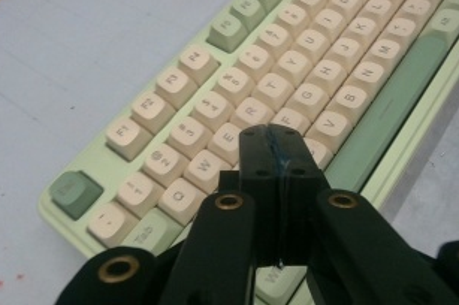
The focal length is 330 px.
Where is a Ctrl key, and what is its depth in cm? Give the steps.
Pixel: (74, 190)
Edge pixels: (57, 178), (90, 206)
Apparent size = √((90 − 57)² + (206 − 178)²) = 43 px
Physical size ≈ 2.0 cm
Depth = focal length × physical size ÷ apparent size = 330 × 2.0 ÷ 43 = 15.3 cm
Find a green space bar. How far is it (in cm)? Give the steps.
Pixel: (353, 162)
Edge pixels: (372, 103), (402, 123)
Apparent size = √((402 − 372)² + (123 − 103)²) = 36 px
Physical size ≈ 1.7 cm
Depth = focal length × physical size ÷ apparent size = 330 × 1.7 ÷ 36 = 15.6 cm
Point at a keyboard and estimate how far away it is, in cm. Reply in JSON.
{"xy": [338, 65], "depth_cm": 17.3}
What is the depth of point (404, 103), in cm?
15.9
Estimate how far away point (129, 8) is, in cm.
27.0
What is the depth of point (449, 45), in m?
0.18
